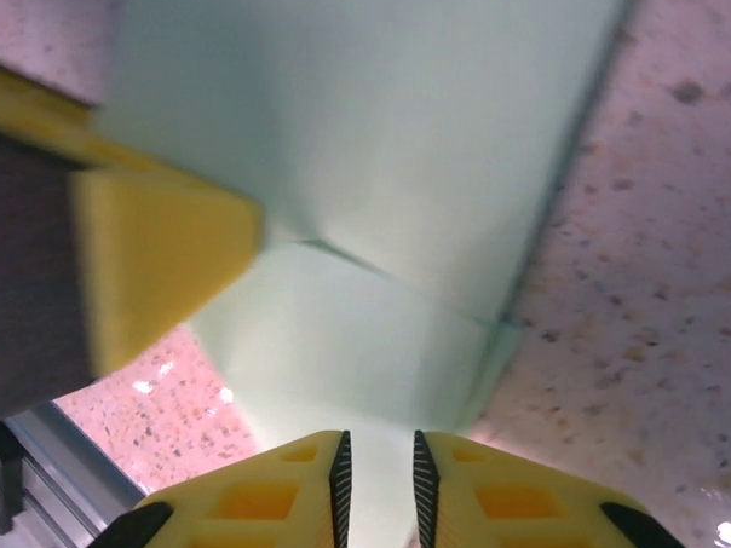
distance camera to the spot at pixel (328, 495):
2.7 in.
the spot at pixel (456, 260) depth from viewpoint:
3.9 in.
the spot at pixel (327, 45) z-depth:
4.1 in.
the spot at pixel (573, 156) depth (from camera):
3.3 in.
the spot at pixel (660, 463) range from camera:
3.4 in.
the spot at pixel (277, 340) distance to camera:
5.1 in.
